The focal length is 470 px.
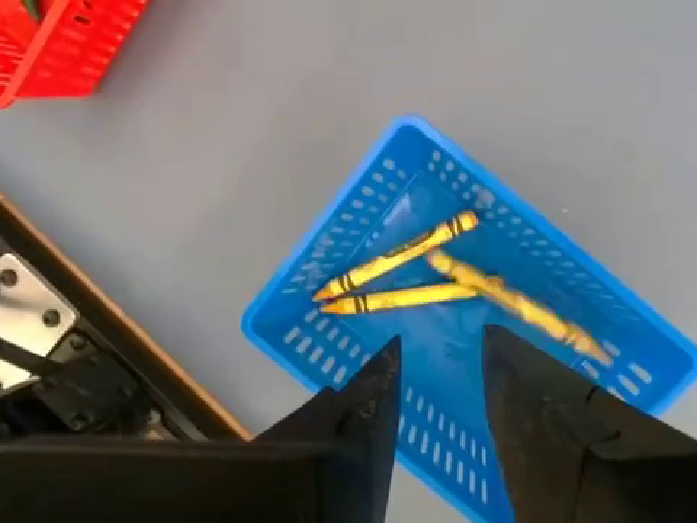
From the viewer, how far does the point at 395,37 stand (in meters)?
0.228

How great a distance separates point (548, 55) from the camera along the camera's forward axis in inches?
8.53

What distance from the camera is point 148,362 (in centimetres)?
26.5

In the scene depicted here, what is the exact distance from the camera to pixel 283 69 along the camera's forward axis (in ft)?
0.786

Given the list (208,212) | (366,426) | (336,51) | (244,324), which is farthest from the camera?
(208,212)

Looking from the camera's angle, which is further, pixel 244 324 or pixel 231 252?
pixel 231 252

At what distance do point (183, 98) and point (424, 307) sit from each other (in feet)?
0.543

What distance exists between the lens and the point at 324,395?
0.071 metres

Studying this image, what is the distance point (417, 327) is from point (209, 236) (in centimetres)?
12.1

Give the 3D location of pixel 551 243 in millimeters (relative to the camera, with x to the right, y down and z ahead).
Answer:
(79, -7, 177)

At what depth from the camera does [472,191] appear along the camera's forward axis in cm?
19.8

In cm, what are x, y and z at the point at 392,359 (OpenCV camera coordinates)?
(0.8, 1.8, 8.5)

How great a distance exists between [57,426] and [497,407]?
199 mm

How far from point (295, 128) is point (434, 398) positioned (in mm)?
158

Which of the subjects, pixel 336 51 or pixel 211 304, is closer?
pixel 336 51

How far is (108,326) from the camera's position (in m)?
0.264

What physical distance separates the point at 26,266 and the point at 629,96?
0.314m

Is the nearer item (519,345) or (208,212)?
(519,345)

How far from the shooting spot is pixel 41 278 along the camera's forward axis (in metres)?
0.256

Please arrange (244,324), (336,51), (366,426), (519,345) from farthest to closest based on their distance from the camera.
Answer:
1. (336,51)
2. (244,324)
3. (519,345)
4. (366,426)

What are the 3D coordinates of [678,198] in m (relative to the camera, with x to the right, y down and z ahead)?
(0.160, -0.031, 0.215)

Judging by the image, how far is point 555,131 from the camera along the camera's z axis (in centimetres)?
22.1

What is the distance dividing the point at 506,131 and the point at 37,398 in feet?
0.798
